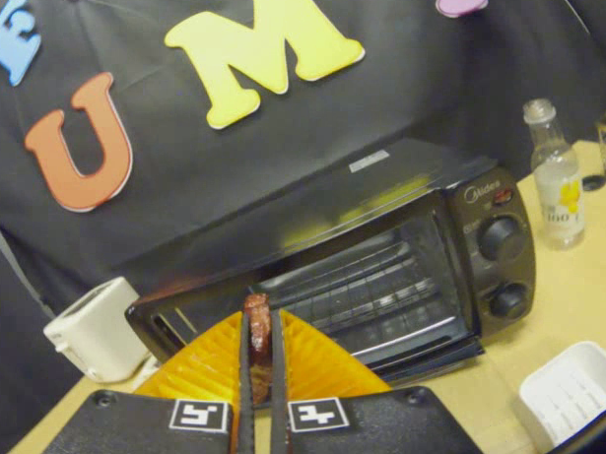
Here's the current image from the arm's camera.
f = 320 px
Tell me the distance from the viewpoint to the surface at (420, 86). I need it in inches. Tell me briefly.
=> The camera sees the surface at (420, 86) at a depth of 22.2 in.
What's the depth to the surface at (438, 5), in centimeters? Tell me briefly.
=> Relative to the camera, the surface at (438, 5) sits at a depth of 50.1 cm.
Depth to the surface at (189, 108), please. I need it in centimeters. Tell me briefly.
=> The surface at (189, 108) has a depth from the camera of 57.4 cm.
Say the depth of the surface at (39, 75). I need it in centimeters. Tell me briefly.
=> The estimated depth of the surface at (39, 75) from the camera is 50.6 cm.
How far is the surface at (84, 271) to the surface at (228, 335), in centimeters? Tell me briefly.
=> The surface at (84, 271) and the surface at (228, 335) are 73.8 cm apart.
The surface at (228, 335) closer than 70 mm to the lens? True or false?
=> false
